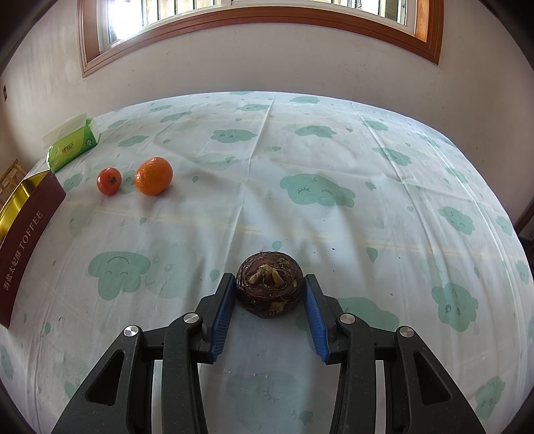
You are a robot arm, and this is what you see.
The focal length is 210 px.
If the dark brown fruit at <269, 288> were picked up and set down at the tomato at <108, 180>, it would have traveled across the image to the left.
the tomato at <108, 180> is the destination; in depth from the camera, the dark brown fruit at <269, 288> goes farther
Sliding the tomato at <108, 180> over to the dark brown fruit at <269, 288> would move it in the image in this vertical direction: down.
